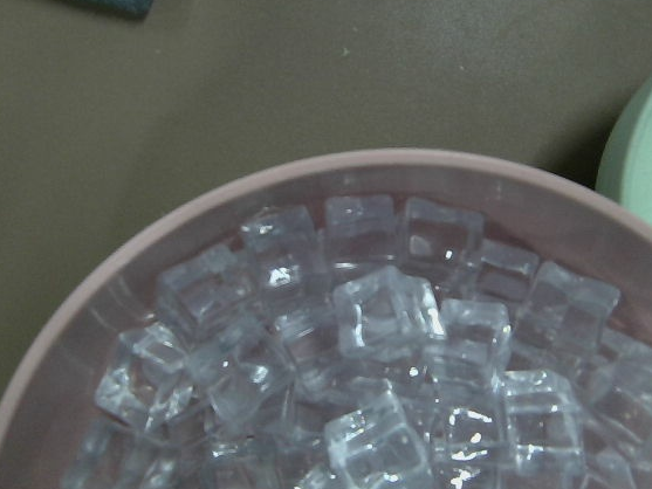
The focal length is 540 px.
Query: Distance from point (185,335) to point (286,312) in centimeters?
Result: 2.9 centimeters
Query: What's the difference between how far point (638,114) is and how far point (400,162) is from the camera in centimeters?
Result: 3.9 centimeters
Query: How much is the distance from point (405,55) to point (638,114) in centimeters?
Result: 8.9 centimeters
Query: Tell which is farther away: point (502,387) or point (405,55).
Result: Point (405,55)
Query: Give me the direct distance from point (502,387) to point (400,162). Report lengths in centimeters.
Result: 8.3 centimeters
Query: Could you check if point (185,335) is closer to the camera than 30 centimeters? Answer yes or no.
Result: Yes
